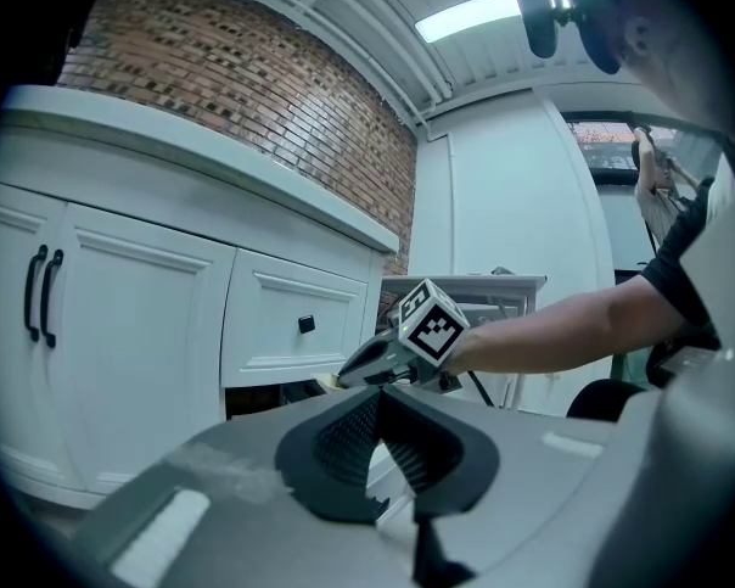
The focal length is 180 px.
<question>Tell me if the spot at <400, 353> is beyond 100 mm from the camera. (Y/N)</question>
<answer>Y.</answer>
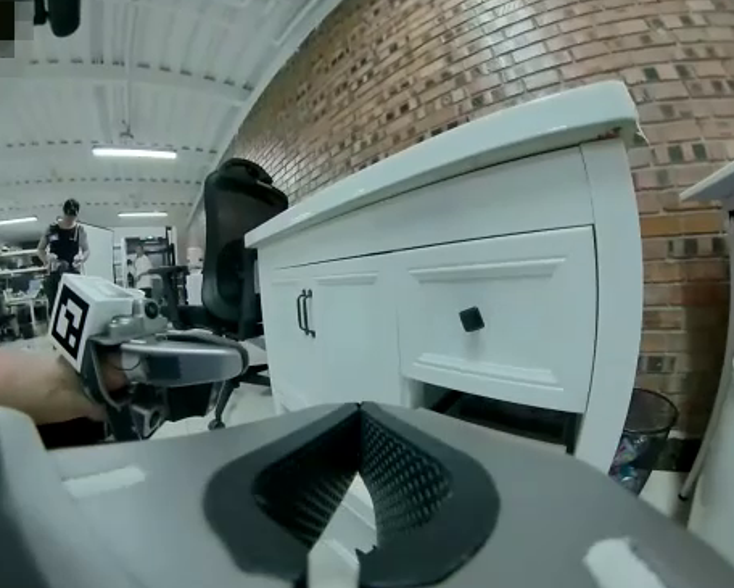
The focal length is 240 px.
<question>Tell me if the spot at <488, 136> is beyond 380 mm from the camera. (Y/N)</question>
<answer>N.</answer>
